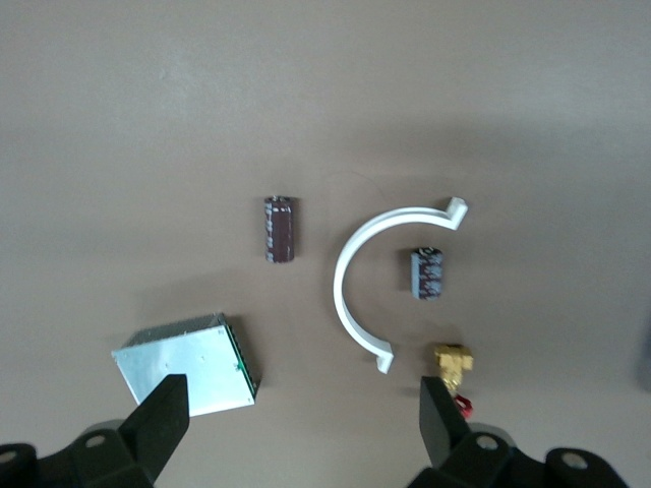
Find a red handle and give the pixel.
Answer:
(464, 406)

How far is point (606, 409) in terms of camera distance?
1.508ft

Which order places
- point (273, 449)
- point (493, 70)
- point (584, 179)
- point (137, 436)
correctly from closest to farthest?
point (137, 436) < point (493, 70) < point (584, 179) < point (273, 449)

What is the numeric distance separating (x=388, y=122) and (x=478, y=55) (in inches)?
3.81

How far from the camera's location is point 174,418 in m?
0.138

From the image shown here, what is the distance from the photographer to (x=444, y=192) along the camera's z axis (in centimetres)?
38.7

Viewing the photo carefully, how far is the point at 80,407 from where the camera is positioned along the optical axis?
0.481 metres

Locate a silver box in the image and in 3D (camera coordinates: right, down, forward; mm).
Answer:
(188, 365), at (-148, 123, 414)

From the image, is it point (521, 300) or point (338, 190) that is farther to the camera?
point (521, 300)

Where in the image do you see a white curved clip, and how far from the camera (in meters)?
[340, 292], 0.400 meters

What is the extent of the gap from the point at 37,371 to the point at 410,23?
556 mm

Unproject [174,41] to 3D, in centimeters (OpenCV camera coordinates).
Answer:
(-13.9, -18.6, 35.1)

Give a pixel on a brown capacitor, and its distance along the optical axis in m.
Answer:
[281,229], 0.379 m

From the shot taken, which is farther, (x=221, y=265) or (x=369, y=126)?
(x=221, y=265)

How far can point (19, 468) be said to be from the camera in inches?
3.70

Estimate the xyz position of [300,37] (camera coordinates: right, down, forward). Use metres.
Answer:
(-0.025, -0.188, 0.348)

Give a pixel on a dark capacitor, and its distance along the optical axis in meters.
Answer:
[429,272], 0.384 meters

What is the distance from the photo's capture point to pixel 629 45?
34.2cm

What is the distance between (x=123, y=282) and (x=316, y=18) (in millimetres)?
330

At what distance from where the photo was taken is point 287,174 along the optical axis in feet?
1.269

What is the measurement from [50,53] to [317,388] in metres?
0.434

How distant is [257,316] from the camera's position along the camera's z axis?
43.6 centimetres
